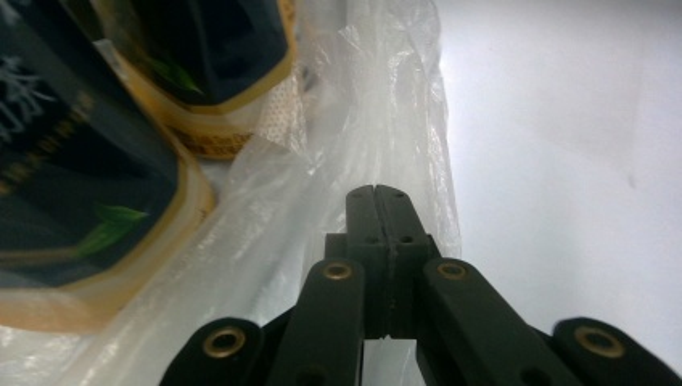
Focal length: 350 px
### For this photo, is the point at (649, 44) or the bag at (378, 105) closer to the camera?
The bag at (378, 105).

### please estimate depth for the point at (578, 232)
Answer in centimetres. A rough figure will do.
13 cm.

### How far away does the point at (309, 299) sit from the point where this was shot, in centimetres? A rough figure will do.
6 cm.

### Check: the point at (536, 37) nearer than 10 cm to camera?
No.

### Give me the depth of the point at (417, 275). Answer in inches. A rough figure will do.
3 in.

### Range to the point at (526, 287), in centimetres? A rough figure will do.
12 cm.

